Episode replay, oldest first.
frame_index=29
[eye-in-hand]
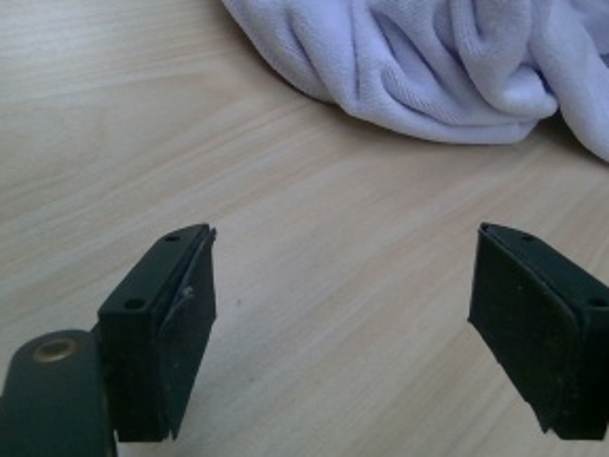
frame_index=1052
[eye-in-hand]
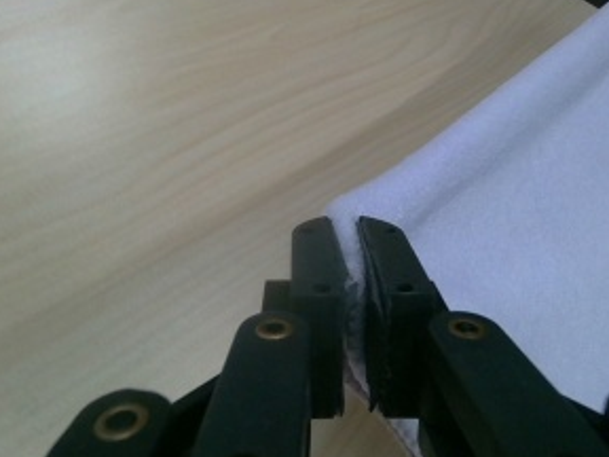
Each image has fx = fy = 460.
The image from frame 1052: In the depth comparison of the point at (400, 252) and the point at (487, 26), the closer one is the point at (400, 252).
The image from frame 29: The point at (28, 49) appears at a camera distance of 7.2 inches.
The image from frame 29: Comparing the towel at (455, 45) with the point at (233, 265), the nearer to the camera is the point at (233, 265).
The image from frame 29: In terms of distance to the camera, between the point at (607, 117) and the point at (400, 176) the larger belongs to the point at (607, 117).
